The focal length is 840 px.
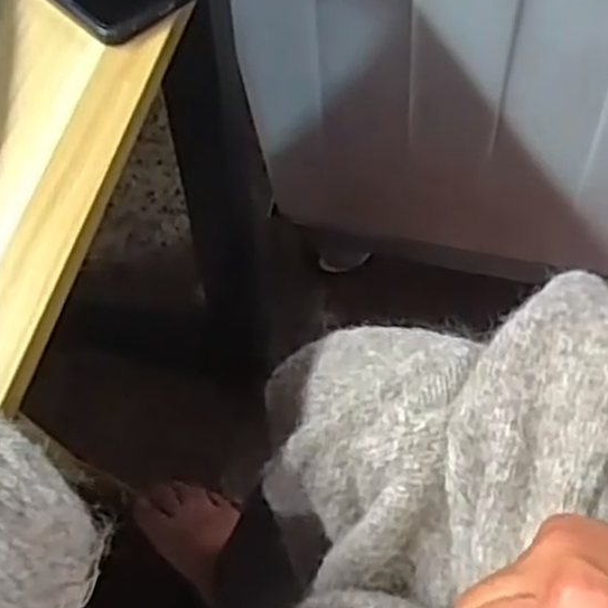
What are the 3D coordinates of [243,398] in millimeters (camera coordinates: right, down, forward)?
(-76, 118, 1076)

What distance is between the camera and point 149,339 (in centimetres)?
108.3

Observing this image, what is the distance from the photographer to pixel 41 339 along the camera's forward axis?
14.85 inches

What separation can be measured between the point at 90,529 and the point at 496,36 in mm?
526

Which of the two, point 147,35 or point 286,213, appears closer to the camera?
point 147,35

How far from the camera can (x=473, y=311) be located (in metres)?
1.12

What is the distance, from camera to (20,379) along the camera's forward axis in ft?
1.20

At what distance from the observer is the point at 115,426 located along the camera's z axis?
1.05 meters

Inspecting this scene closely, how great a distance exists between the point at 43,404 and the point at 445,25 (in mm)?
657

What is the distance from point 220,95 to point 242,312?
471 mm

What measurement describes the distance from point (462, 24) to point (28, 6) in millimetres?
363

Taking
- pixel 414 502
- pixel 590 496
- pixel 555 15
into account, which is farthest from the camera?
pixel 555 15

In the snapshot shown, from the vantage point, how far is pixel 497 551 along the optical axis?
381mm

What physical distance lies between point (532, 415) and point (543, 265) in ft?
2.00

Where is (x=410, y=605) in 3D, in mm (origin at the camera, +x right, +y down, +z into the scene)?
(56, 156, 444)

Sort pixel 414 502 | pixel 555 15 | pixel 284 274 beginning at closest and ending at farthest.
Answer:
pixel 414 502 < pixel 555 15 < pixel 284 274

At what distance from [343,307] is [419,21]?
0.52 metres

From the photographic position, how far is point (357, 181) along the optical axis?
2.978 ft

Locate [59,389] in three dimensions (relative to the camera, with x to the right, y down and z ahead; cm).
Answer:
(-29.7, 10.3, 104.8)

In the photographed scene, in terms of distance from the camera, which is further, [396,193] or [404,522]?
[396,193]

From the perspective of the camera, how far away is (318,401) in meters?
0.48

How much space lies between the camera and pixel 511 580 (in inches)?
10.76

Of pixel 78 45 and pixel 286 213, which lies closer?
pixel 78 45
